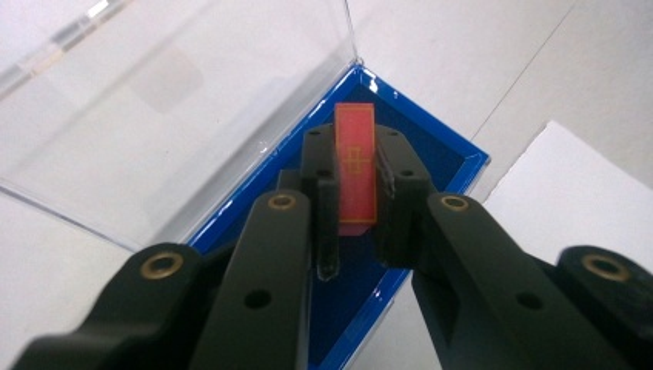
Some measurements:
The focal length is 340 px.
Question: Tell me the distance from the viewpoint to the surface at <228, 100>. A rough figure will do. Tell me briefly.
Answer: Estimated at 7 inches.

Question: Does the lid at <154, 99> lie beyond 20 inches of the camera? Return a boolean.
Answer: False

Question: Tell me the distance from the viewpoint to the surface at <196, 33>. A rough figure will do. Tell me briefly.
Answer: 8 inches.

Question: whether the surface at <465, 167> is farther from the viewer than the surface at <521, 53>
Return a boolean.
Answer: False

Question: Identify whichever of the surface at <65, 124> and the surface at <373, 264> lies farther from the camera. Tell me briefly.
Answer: I'd go with the surface at <65, 124>.

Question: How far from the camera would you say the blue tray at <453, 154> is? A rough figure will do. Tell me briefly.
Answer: The camera is 6 inches from the blue tray at <453, 154>.

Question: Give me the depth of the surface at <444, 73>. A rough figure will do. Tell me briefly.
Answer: Its depth is about 8 inches.

